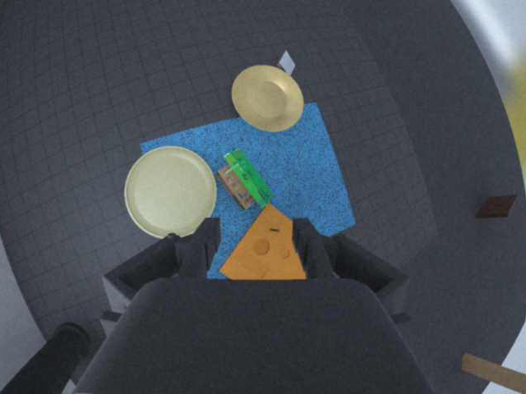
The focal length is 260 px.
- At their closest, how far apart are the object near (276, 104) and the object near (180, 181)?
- Approx. 12cm.
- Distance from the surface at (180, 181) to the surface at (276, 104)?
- Approx. 27cm.
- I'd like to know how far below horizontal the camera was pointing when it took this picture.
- Approx. 73°.
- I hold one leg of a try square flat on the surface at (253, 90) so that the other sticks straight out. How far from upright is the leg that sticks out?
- Approx. 1°.
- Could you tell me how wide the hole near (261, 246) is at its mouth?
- Approx. 4cm.
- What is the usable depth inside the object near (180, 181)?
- Approx. 1cm.
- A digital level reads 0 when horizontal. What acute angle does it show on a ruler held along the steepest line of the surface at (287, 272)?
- Approx. 0°.
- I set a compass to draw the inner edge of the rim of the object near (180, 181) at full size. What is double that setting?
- Approx. 17cm.
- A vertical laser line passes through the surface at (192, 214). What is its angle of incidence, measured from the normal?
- Approx. 0°.
